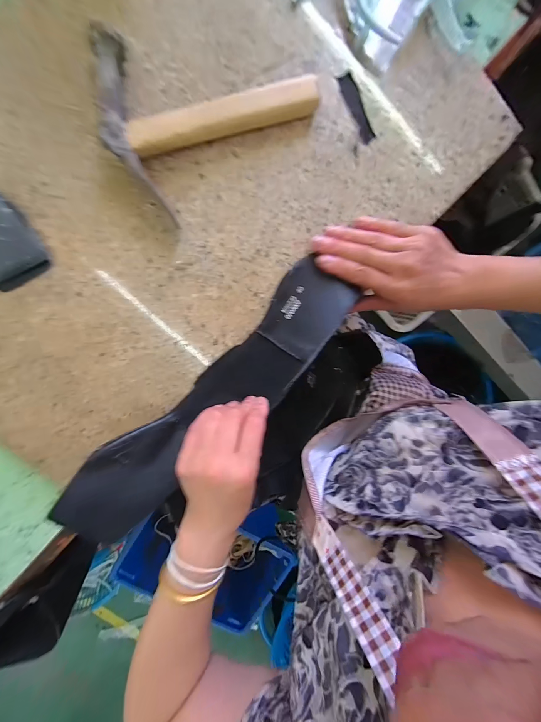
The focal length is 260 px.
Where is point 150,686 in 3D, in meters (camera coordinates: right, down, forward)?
(-0.105, 0.284, 0.225)

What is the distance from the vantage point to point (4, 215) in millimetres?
224

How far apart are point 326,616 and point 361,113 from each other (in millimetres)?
427

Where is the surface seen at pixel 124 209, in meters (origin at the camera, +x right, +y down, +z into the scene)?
(-0.137, -0.142, 0.241)

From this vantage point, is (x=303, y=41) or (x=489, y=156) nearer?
(x=303, y=41)

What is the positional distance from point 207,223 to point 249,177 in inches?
2.33

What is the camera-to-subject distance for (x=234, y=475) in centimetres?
20.5

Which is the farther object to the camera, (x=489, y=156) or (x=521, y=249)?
(x=521, y=249)

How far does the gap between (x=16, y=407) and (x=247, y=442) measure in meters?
0.241

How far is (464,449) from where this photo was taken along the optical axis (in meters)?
0.203

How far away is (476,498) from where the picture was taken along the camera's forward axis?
18.0 centimetres

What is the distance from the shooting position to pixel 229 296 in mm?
261

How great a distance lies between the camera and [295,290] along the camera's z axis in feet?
0.856

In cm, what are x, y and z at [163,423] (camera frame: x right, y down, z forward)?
(-10.1, 5.9, 24.3)

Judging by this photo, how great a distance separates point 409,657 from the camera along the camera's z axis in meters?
0.082

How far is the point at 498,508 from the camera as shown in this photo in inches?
6.51

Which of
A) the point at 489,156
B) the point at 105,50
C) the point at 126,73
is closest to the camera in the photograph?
the point at 105,50

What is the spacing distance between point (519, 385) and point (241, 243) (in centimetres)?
113.5

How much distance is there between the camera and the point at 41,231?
0.773 ft

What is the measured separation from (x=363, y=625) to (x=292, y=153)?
0.379m

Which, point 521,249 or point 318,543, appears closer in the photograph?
point 318,543

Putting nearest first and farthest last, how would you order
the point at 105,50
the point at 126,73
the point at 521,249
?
the point at 105,50
the point at 126,73
the point at 521,249
